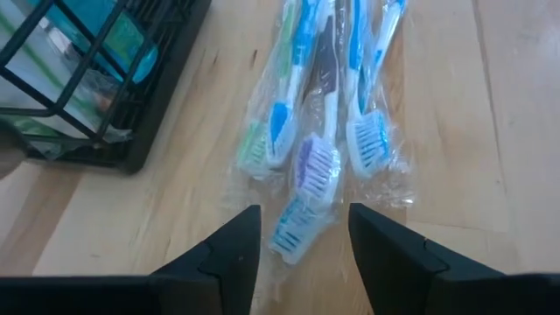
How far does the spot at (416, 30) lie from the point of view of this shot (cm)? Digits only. 18.0
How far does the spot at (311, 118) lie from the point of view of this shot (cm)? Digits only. 13.7
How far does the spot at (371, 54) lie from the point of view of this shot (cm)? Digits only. 15.9
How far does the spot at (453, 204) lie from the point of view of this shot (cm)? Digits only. 12.9
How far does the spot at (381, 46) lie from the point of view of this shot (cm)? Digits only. 16.3
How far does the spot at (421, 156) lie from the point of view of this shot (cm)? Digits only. 14.1
